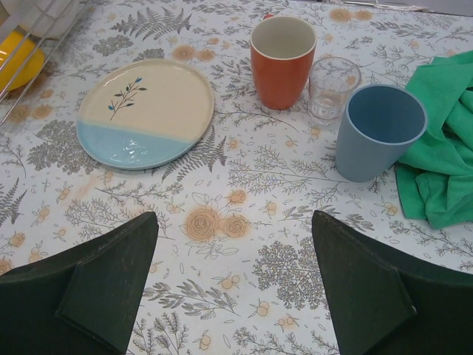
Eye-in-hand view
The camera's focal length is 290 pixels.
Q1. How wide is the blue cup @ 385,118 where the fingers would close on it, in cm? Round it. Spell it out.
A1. eight centimetres

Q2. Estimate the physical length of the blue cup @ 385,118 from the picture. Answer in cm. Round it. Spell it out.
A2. eleven centimetres

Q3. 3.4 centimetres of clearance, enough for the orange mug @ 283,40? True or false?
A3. false

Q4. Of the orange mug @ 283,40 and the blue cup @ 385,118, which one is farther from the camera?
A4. the orange mug

